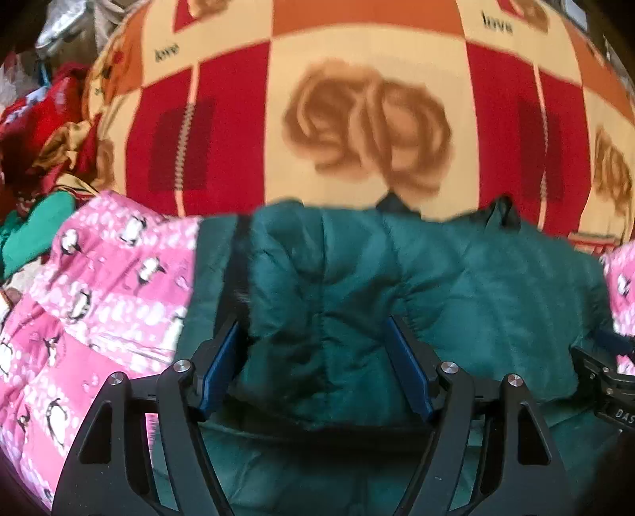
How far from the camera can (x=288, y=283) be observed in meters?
0.13

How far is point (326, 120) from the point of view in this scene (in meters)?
0.25

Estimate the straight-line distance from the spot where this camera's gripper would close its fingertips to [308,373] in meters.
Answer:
0.03

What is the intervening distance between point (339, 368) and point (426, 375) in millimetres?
58

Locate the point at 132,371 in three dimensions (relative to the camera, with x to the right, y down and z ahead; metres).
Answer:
(-0.155, 0.095, 0.151)

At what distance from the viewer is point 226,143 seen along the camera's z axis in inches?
10.99

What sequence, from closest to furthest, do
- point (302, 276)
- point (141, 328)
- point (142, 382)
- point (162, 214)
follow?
point (142, 382) < point (302, 276) < point (141, 328) < point (162, 214)

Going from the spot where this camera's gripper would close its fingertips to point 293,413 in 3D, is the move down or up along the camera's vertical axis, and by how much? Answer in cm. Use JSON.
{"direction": "down", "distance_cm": 4.1}

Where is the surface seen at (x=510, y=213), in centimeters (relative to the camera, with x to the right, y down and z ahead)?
(22.7, -5.4, 21.2)

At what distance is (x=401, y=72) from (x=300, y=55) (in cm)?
12.5

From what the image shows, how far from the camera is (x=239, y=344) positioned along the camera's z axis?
10.4 cm

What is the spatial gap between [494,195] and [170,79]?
1.676 ft

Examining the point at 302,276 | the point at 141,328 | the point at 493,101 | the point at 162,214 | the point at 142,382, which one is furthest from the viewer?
the point at 162,214

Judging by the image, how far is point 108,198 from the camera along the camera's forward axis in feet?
0.91

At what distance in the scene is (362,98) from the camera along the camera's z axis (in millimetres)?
233

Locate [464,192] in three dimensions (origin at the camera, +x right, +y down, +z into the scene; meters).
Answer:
(0.179, -0.081, 0.244)

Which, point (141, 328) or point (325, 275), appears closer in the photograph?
point (325, 275)

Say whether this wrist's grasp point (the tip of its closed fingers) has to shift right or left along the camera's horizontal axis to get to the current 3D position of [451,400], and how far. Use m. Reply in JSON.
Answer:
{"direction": "right", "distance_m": 0.042}

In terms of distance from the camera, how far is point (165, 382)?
6.3 cm

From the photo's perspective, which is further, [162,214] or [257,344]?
[162,214]

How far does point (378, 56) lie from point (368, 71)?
27 mm

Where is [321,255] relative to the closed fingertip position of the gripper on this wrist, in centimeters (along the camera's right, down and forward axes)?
(0.4, -3.7, 0.8)

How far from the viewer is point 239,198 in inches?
11.54

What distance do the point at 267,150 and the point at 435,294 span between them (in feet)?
0.80

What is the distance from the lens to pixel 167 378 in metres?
0.07

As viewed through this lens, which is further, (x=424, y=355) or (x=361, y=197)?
(x=361, y=197)

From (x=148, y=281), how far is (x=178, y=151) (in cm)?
19.6
